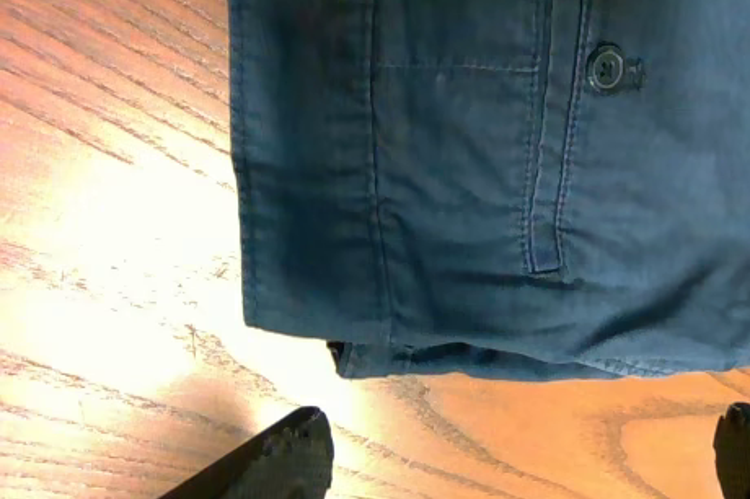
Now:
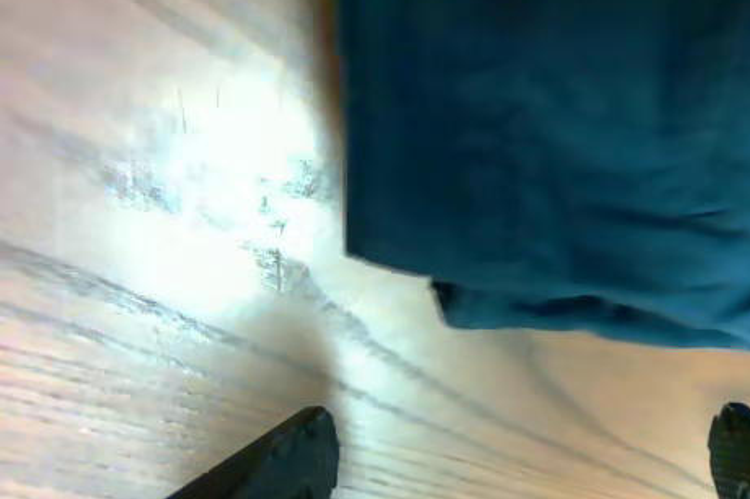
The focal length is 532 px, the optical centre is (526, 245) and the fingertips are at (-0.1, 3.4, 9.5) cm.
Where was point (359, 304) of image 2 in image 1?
[266, 365]
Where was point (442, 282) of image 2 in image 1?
[334, 342]
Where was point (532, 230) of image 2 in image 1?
[398, 295]
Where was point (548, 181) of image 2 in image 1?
[409, 256]
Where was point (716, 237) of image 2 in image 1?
[557, 289]
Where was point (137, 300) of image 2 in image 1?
[62, 376]
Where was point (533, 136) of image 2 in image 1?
[395, 220]
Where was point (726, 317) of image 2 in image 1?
[576, 352]
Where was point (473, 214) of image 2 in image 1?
[347, 285]
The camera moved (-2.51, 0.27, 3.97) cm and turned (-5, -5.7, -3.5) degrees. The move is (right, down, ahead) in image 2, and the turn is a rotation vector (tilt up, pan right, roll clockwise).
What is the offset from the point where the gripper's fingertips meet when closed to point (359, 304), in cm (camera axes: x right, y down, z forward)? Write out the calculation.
In image 1: (266, 365)
Lens distortion: small, but the parallax is too slight for a reliable depth
Depth by eye ≈ 16.4 cm
Right of the camera = (x − centre x) × depth ÷ focal length = (359 − 526) × 16.4 ÷ 532 = -5.1 cm
Down from the camera = (y − centre y) × depth ÷ focal length = (304 − 245) × 16.4 ÷ 532 = 1.8 cm
From the fingertips = (right, down, depth) − fingertips = (-5.1, 1.8, 16.4) − (-0.1, 3.4, 9.5) = (-5.0, -1.6, 6.9) cm
Would the fingertips close on that exact spot? no
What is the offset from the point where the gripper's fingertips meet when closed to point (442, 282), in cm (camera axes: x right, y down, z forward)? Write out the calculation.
In image 1: (334, 342)
Lens distortion: small
With the camera's turn undone = (334, 342) rotated by (5, 5.7, 3.5) degrees = (390, 283)
Disparity in x = 390 − 442 = -52 px
Pixels from centre = 390 − 526 = -136 px
Depth = (focal length × move right − pixels from centre × move ahead) ÷ disparity = (532 × (-2.51) − (-136) × 3.97) ÷ (-52) = (-1335.32 − (-539.92)) ÷ (-52) = -795.4 ÷ (-52) = 15.3 cm
Right of the camera = (x − centre x) × depth ÷ focal length = (442 − 526) × 15.3 ÷ 532 = -2.4 cm
Down from the camera = (y − centre y) × depth ÷ focal length = (282 − 245) × 15.3 ÷ 532 = 1.1 cm
From the fingertips = (right, down, depth) − fingertips = (-2.4, 1.1, 15.3) − (-0.1, 3.4, 9.5) = (-2.3, -2.3, 5.8) cm
Would the fingertips close on that exact spot? no
